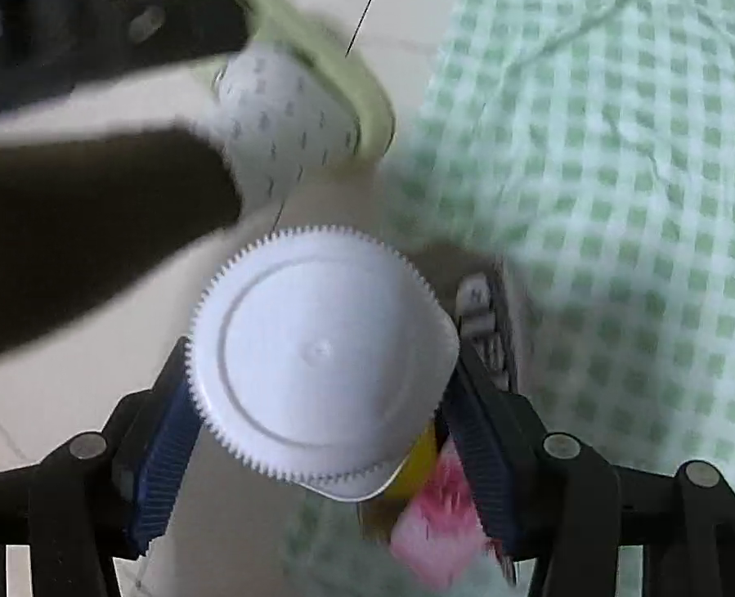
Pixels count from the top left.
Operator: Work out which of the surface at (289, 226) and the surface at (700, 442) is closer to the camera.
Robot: The surface at (700, 442).
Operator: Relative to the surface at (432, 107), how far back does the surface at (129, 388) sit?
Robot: About 7.6 centimeters.
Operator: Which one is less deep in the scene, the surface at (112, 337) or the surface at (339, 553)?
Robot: The surface at (339, 553).
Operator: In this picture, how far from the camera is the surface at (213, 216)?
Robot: About 25.9 centimeters.
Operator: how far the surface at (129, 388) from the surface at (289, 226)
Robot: About 23.2 centimeters.
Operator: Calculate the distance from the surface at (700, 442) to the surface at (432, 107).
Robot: About 32.4 centimeters.
